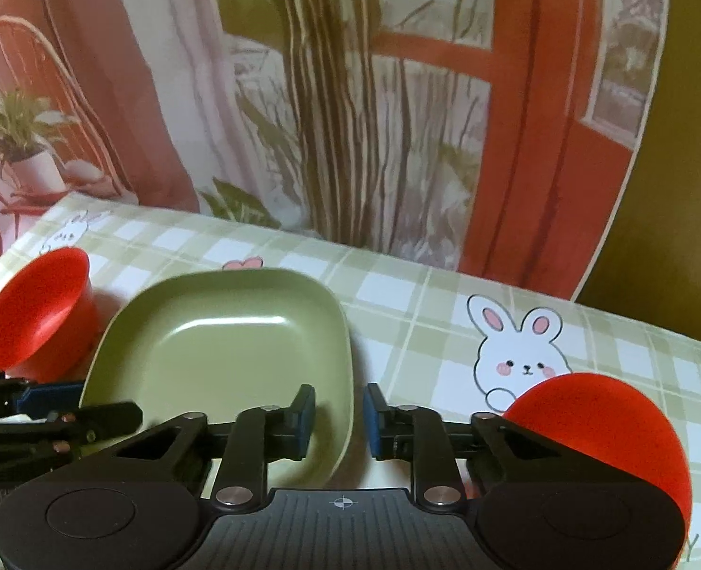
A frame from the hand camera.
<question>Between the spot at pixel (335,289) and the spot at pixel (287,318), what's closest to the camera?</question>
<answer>the spot at pixel (287,318)</answer>
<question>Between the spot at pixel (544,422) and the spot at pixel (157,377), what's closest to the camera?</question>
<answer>the spot at pixel (544,422)</answer>
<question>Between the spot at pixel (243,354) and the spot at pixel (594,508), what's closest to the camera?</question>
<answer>the spot at pixel (594,508)</answer>
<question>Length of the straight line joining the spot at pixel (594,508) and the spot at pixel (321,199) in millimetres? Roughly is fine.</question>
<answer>299 millimetres</answer>
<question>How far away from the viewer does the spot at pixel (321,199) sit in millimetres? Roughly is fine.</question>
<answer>310 millimetres</answer>
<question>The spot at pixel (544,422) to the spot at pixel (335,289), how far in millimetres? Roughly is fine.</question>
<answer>161 millimetres</answer>
